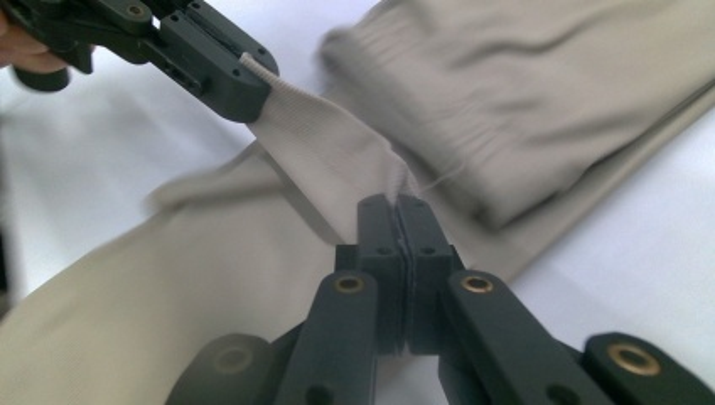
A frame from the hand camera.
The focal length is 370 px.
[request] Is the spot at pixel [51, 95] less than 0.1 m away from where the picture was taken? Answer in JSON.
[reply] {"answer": false}
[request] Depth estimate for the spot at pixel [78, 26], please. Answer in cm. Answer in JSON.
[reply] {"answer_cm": 12.1}
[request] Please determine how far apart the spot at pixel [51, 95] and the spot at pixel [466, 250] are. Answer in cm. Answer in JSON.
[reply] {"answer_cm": 28.7}
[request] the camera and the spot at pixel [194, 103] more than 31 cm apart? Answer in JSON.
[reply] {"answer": false}
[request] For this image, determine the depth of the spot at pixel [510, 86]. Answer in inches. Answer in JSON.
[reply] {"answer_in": 6.9}
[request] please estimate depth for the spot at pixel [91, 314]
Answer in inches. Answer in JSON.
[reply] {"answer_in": 5.9}
